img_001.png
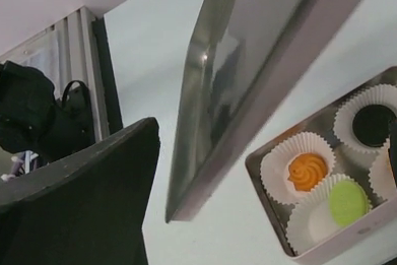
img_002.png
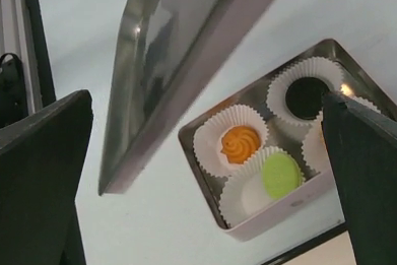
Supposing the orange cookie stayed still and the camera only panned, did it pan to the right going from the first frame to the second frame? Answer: yes
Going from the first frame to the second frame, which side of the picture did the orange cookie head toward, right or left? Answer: left
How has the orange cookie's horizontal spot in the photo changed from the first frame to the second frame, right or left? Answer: left
